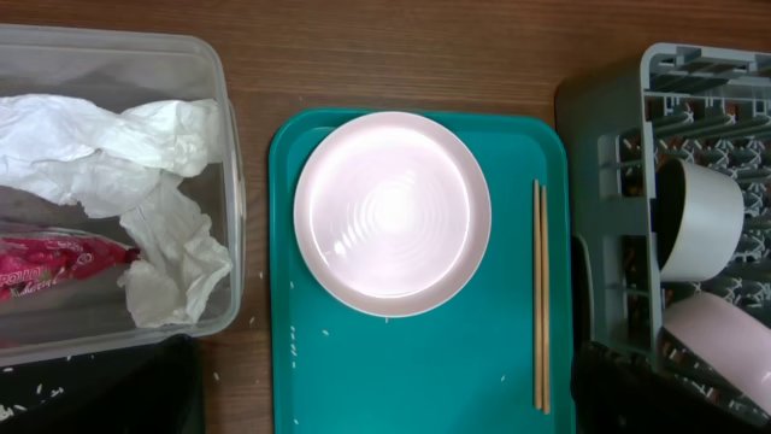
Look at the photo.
### Suppose another picture is butted against this photo's left edge. Is the red wrapper nearer that shared border than the opposite edge?
Yes

### Does the red wrapper appear somewhere other than right of the photo's centre?
Yes

